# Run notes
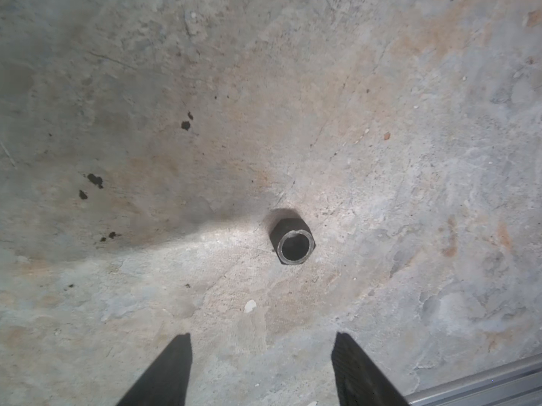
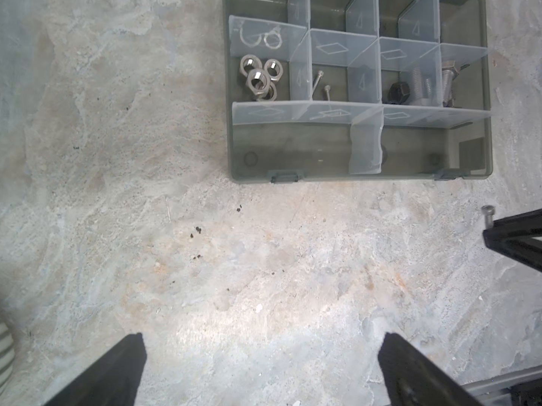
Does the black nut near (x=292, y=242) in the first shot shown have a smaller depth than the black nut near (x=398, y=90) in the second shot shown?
yes
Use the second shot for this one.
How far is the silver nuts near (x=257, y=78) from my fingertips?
238 millimeters
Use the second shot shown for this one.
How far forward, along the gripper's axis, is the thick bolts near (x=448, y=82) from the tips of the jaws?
264 millimeters
